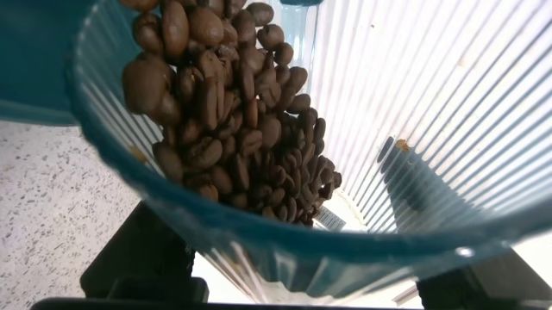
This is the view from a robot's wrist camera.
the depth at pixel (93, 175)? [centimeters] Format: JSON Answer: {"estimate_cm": 22.5}
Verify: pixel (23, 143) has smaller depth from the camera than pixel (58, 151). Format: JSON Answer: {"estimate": true}
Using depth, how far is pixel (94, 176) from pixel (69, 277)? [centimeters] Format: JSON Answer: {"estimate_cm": 9.5}
